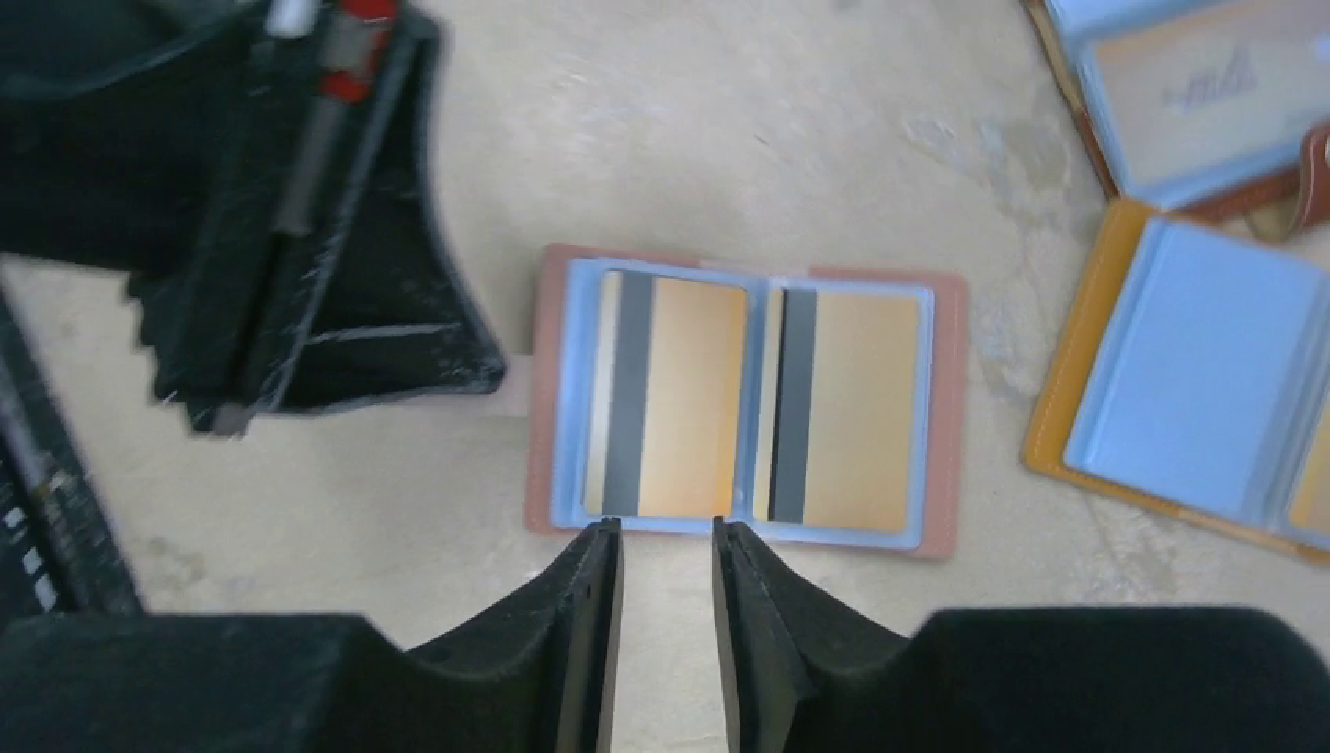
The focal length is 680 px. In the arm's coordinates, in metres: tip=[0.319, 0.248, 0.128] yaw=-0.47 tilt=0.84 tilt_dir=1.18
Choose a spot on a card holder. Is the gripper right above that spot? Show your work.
Card holder: at (1258, 187)
Where the gripper would land: (692, 511)
Error right in the image ≈ 0.206 m
Error up in the image ≈ 0.115 m
Image right, in the arm's axes = (cos(yaw), sin(yaw)) = (cos(-0.47), sin(-0.47)) = (0.892, -0.453)
Image up, in the arm's axes = (-sin(yaw), cos(yaw)) = (0.453, 0.892)
Move = error right · image right + error up · image up = 0.206 · (0.892, -0.453) + 0.115 · (0.453, 0.892) = (0.236, 0.009) m
Goal = tip + move = (0.319, 0.248) + (0.236, 0.009) = (0.555, 0.257) m
Distance to move = √(0.236² + 0.009²) = 0.236 m
Lined up (within 0.02 m)? 0.236 ≥ 0.02, so no
